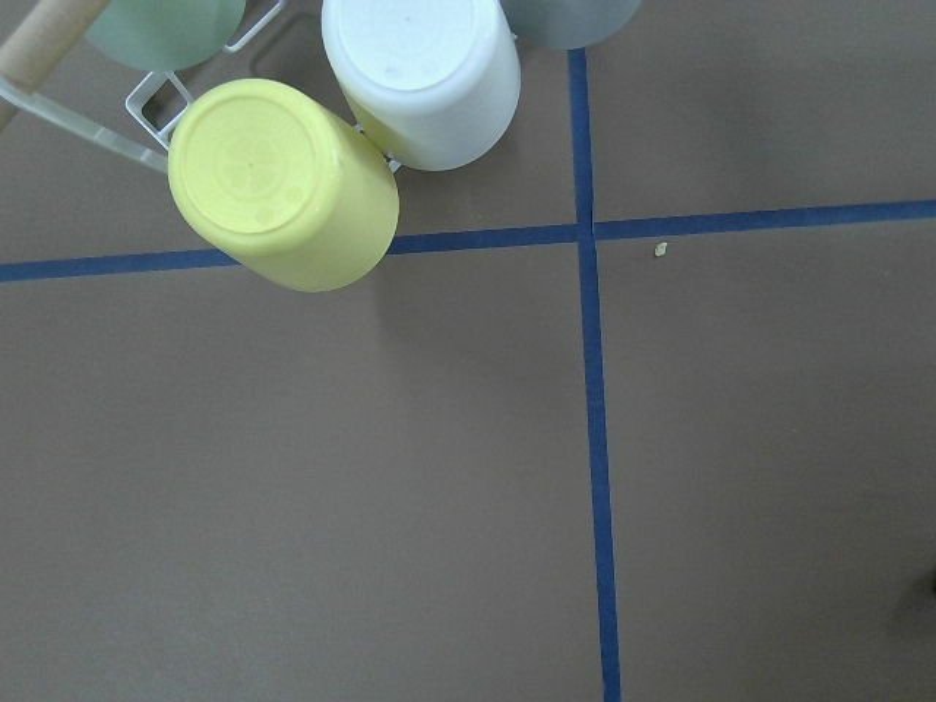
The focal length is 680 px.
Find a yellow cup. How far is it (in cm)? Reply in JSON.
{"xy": [274, 179], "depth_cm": 21.9}
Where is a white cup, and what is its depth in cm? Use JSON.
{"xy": [427, 69], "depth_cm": 21.8}
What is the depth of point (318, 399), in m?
0.380
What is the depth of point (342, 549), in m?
0.383
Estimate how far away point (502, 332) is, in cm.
37.3
